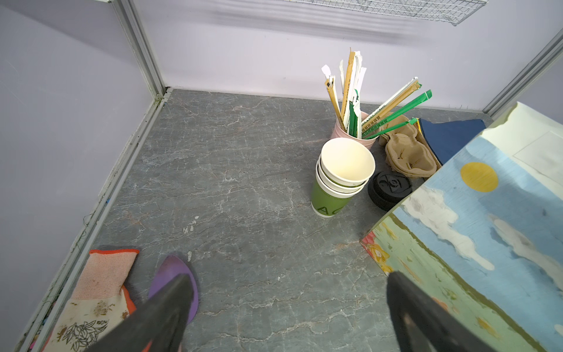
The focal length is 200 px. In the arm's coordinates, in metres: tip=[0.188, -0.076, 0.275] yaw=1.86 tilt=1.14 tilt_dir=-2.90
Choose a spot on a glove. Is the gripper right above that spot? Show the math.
Glove: at (100, 289)
Going straight down, the gripper lands at: (262, 324)
Gap right in the image ≈ -0.245 m
Gap up in the image ≈ 0.039 m
Image right, in the arm's axes = (cos(yaw), sin(yaw)) = (cos(1.86), sin(1.86)) = (-0.285, 0.958)
Image up, in the arm's axes = (-sin(yaw), cos(yaw)) = (-0.958, -0.285)
Move = gap right * image right + gap up * image up = -0.245 * (-0.285, 0.958) + 0.039 * (-0.958, -0.285) = (0.032, -0.246) m
New position = tip + move = (0.188, -0.076) + (0.032, -0.246) = (0.220, -0.322) m
Length of the move = sqrt(0.032^2 + (-0.246)^2) = 0.248 m
Lined up (within 0.02 m)? 0.248 >= 0.02, so no
